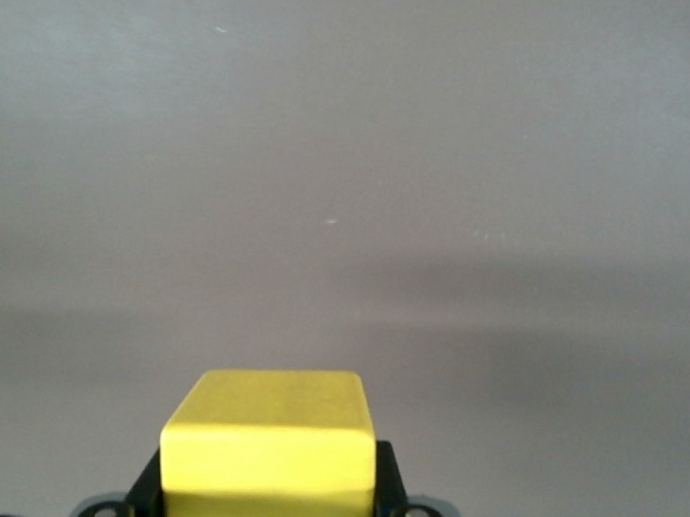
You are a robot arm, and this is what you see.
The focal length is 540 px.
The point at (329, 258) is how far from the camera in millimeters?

380 millimetres

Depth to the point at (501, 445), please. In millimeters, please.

413 millimetres

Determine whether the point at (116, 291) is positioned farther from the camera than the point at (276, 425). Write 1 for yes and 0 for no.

1

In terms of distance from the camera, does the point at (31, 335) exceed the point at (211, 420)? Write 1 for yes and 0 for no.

1

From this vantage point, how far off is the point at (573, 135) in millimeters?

367 millimetres

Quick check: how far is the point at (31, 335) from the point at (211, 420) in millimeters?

329 millimetres

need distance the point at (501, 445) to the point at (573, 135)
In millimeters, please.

231 millimetres

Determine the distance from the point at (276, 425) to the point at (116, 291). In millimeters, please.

296 millimetres

